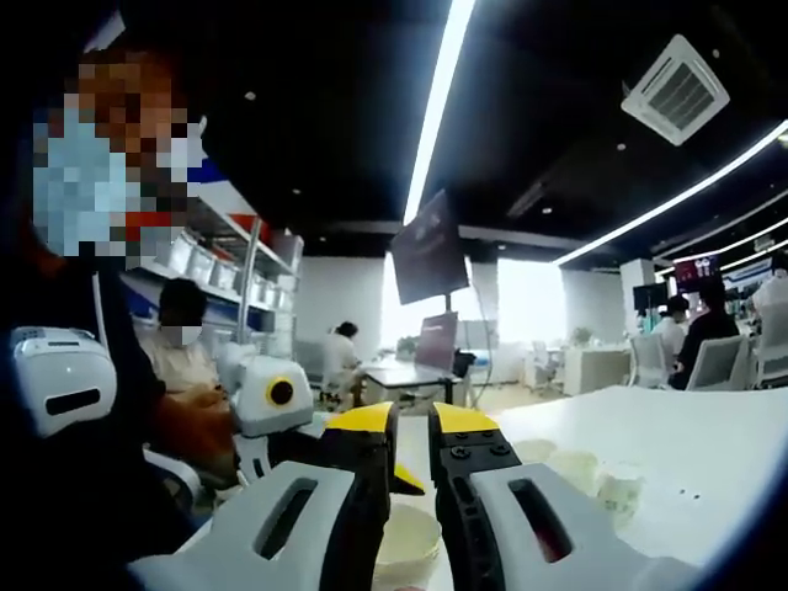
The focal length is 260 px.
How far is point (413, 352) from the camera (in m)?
3.002
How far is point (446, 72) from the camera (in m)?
1.246
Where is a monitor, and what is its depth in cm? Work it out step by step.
Pixel: (427, 257)
Endpoints: (419, 213), (434, 294)
Span in the image = √((434 − 419)² + (294 − 213)²) = 82 px
Real span ≈ 33.9 cm
Depth = focal length × real span ÷ span in the image = 260 × 33.9 ÷ 82 = 107.5 cm
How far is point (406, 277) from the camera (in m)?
1.236
